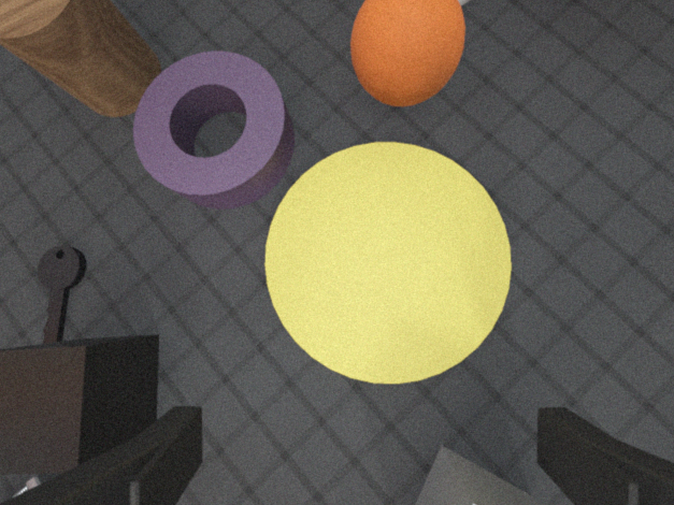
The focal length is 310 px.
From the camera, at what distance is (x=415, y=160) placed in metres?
0.132

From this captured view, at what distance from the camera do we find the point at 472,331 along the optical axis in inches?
4.72

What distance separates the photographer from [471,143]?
136mm

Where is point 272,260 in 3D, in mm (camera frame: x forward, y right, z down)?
(131, -27, 3)

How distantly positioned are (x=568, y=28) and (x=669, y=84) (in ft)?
0.158

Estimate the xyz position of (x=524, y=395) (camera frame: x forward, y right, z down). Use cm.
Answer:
(11.9, 7.1, 5.4)

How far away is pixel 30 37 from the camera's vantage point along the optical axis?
0.108 metres

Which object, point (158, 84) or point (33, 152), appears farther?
point (33, 152)

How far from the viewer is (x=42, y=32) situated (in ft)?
0.353

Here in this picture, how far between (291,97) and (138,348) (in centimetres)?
12.5

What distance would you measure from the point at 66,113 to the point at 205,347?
0.443 ft

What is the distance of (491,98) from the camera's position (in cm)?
13.8

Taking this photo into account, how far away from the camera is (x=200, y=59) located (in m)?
0.131

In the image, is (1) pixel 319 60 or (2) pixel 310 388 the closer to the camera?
(2) pixel 310 388

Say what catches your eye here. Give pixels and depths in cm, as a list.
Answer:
- key (59, 282): 13.7 cm
- coaster (388, 262): 12.7 cm
- block (72, 401): 9.6 cm
- cylinder (79, 47): 11.7 cm
- ball (406, 45): 10.4 cm

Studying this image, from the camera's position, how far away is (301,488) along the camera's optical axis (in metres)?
0.120

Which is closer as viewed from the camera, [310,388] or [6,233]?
[310,388]

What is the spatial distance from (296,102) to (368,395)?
131mm
